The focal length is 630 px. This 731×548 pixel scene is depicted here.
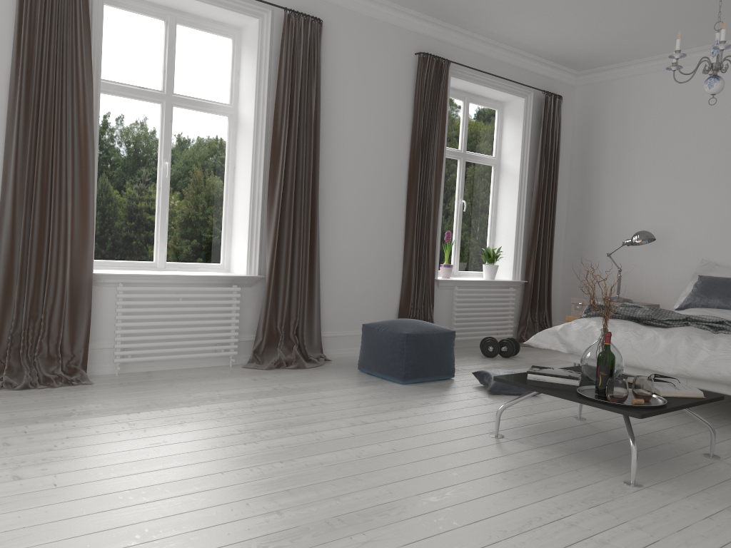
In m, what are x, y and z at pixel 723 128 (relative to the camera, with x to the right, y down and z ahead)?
(3.35, -1.36, 5.92)

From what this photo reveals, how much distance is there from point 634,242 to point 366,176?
106 inches

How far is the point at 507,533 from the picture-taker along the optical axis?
2.17 metres

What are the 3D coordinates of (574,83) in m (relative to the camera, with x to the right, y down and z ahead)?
(2.35, -2.15, 7.13)

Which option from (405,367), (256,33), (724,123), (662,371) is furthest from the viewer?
(724,123)

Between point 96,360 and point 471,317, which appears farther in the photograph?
point 471,317

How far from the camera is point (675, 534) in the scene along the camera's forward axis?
2.24m

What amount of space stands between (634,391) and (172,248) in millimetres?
3380

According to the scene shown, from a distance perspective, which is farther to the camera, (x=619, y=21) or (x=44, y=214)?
(x=619, y=21)

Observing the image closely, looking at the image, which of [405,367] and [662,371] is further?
[405,367]

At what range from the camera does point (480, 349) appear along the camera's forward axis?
19.0 feet

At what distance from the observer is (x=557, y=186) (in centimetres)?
711

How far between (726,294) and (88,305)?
492cm

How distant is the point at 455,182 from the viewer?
21.7 ft

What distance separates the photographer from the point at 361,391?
4.16 m

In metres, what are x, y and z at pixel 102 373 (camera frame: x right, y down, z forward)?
(-1.74, 0.66, 4.19)

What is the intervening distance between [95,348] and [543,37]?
4790mm

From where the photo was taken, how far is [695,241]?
20.0ft

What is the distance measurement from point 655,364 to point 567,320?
242 centimetres

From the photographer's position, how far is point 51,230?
12.6 feet

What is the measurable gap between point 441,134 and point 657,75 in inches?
96.4

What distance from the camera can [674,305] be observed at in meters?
5.75

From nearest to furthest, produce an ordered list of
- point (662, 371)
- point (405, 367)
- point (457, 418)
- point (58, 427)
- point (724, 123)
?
point (58, 427), point (457, 418), point (662, 371), point (405, 367), point (724, 123)
